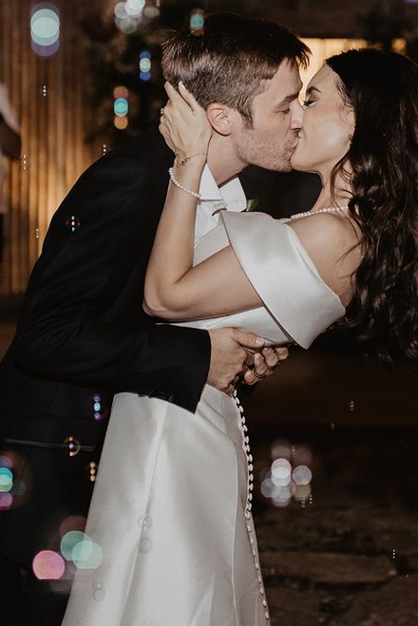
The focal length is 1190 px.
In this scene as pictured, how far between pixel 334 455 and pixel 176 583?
3296 millimetres

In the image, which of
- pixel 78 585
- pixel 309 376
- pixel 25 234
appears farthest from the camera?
pixel 25 234

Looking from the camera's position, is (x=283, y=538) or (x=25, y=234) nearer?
(x=283, y=538)

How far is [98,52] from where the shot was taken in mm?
10226

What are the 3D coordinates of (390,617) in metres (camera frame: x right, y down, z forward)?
(0.50, 0.84, 3.36)

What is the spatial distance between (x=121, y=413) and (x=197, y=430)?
13 centimetres

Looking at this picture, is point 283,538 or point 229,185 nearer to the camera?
point 229,185

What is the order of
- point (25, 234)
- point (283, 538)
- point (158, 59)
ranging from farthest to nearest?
point (25, 234)
point (158, 59)
point (283, 538)

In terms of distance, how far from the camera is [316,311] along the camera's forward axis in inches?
75.8

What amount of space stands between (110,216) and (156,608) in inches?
23.9

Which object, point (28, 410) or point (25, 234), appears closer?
point (28, 410)

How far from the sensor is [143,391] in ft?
6.09

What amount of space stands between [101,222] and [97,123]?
29.1ft

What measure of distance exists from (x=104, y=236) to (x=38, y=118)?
373 inches

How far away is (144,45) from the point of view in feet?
31.4

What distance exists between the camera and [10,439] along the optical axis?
1.90 m

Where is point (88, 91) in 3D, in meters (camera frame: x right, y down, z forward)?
(-1.11, -2.04, 10.87)

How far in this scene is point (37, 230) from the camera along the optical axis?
36.3 feet

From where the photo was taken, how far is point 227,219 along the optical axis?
6.32ft

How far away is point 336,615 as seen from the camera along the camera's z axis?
3.38m

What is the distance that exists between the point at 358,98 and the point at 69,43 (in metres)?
9.36

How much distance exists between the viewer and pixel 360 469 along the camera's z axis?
16.1 feet

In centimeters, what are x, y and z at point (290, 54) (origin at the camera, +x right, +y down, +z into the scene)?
(14, -43, 196)
